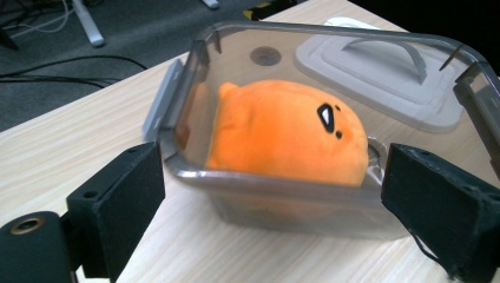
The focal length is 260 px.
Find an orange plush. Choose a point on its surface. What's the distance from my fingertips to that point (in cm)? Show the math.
Where the fingertips would meet: at (271, 158), depth ≈ 11.4 cm
Orange plush: at (289, 132), depth ≈ 18.8 cm
Forward = object depth - fingertip depth = 18.8 - 11.4 = 7.4 cm
Right of the fingertips ≈ 1.9 cm
Down from the fingertips ≈ -1.4 cm
Total distance = √(forward² + right² + down²) = √(7.4² + 1.9² + (-1.4)²) = 7.8 cm
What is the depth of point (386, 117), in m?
0.339
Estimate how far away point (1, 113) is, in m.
1.161
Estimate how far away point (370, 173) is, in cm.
28.8
